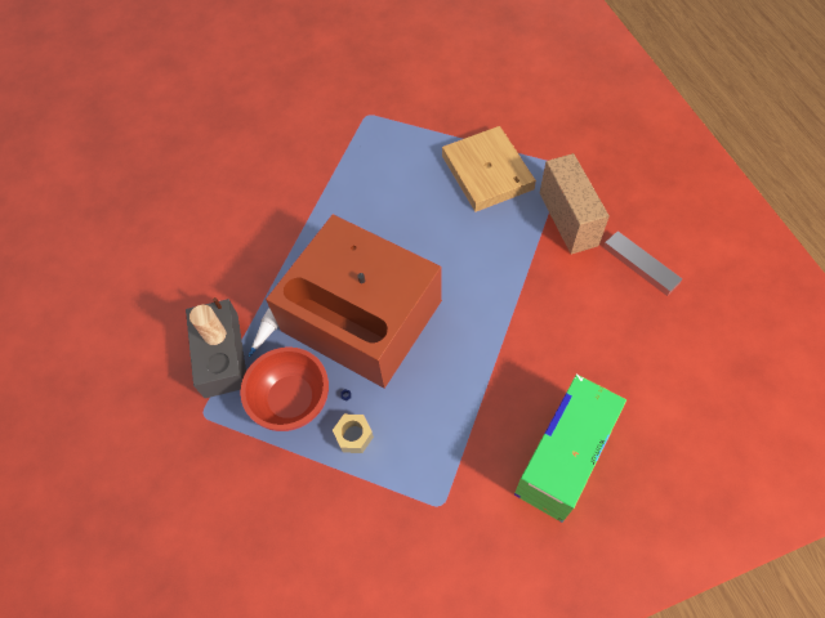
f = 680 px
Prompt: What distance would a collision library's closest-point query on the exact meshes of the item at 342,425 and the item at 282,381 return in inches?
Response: about 0.8 in

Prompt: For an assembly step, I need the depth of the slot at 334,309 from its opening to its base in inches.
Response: about 1.7 in

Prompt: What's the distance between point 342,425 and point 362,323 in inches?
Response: about 3.9 in

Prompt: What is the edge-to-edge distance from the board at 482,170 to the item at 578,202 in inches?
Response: about 0.3 in

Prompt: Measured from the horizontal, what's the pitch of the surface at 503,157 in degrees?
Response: about 0 degrees

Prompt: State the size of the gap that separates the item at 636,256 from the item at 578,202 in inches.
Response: about 0.2 in

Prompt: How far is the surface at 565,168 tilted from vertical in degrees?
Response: about 90 degrees

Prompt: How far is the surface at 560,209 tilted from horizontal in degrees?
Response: about 90 degrees

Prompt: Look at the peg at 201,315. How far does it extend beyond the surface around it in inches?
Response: about 1.7 in

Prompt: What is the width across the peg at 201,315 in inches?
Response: about 0.9 in

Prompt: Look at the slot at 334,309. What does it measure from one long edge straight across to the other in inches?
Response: about 1.0 in

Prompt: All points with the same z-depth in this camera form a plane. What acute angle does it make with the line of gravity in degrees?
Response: about 62 degrees

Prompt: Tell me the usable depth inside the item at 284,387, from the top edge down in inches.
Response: about 1.0 in

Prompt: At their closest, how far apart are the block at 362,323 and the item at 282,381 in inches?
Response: about 0.5 in

